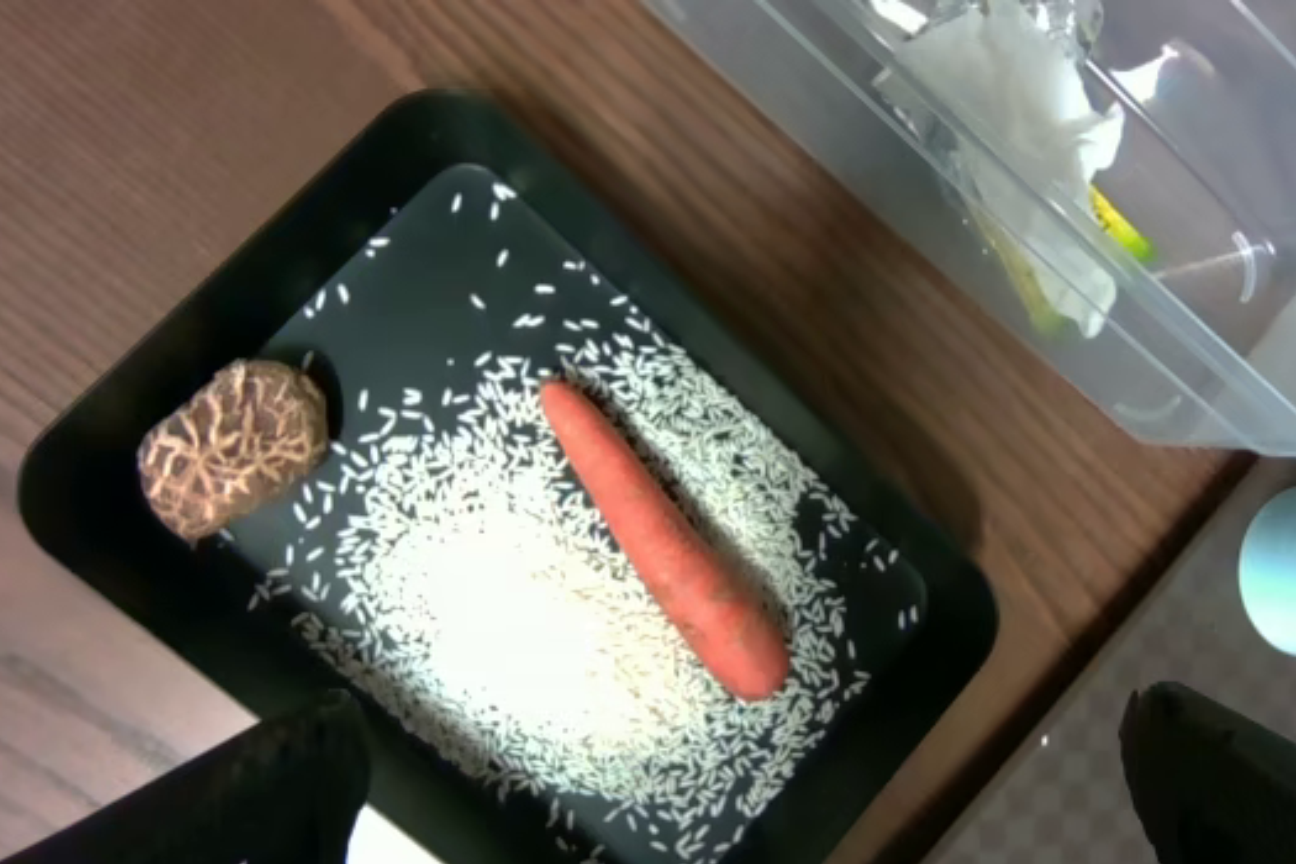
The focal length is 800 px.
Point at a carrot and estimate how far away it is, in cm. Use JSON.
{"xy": [707, 601], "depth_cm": 27.7}
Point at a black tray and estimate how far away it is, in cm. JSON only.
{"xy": [176, 583], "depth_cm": 26.6}
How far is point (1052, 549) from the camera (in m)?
0.338
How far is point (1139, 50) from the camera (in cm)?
32.3
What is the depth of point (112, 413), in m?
0.248
